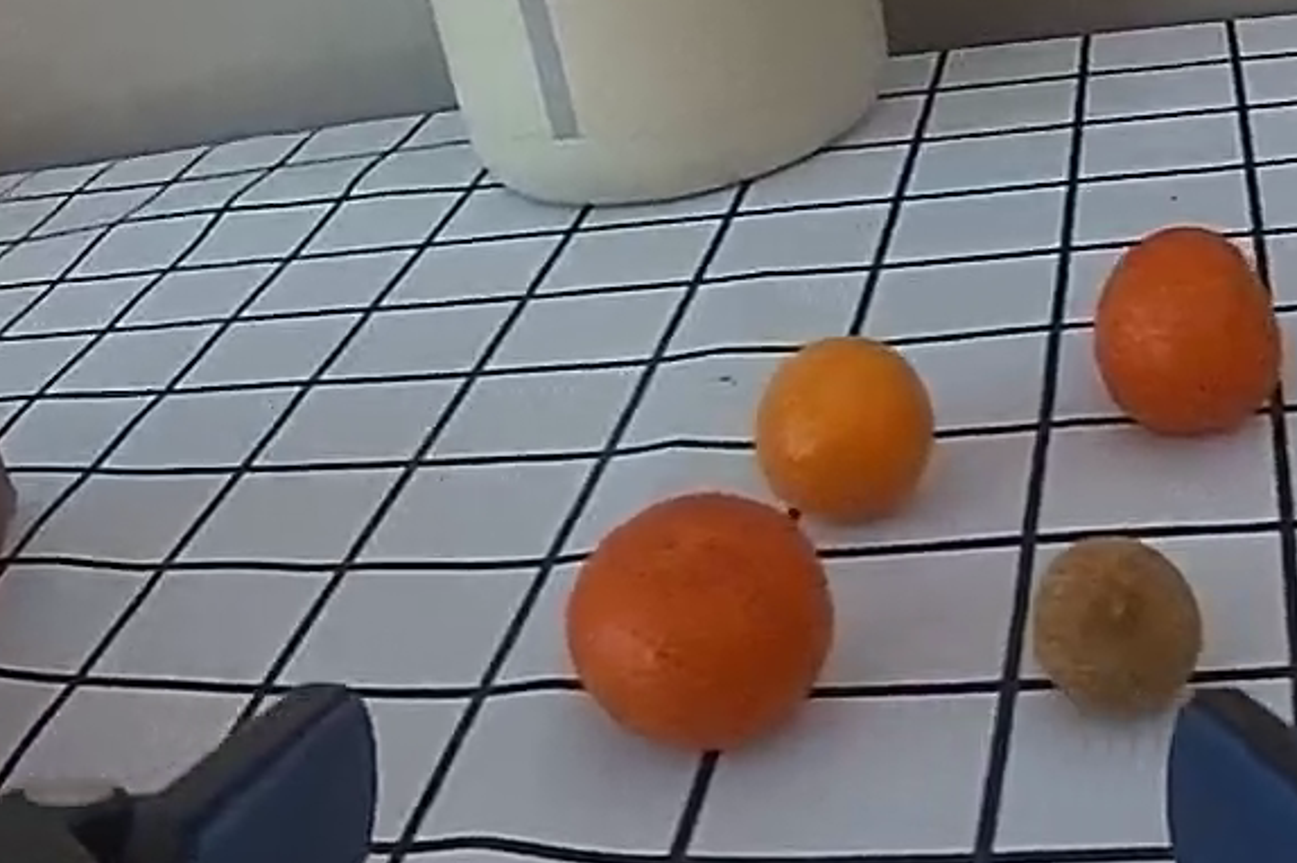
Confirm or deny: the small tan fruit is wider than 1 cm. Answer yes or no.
Yes
